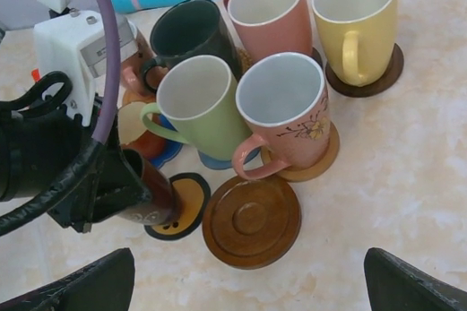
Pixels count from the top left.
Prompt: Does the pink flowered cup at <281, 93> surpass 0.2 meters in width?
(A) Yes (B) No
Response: (B)

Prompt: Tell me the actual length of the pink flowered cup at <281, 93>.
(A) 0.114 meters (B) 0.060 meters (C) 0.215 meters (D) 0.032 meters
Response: (A)

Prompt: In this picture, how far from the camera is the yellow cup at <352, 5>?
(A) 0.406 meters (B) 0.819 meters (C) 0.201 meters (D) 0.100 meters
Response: (A)

